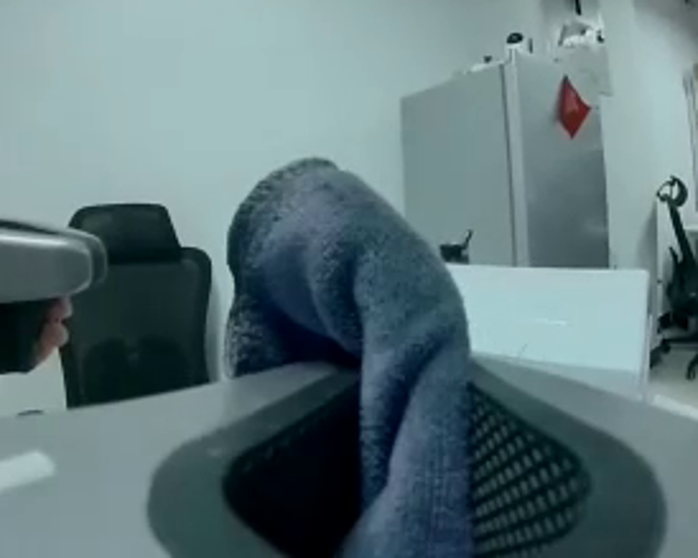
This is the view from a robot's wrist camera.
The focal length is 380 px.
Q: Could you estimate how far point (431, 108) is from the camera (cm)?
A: Approximately 115.7 cm.
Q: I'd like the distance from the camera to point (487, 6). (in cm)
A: Roughly 142.4 cm from the viewpoint.
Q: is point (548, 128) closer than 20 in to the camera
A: no
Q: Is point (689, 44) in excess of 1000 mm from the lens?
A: yes
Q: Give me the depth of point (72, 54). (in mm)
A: I'd say 1046 mm.
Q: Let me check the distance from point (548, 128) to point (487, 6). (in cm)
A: Close to 101.2 cm.
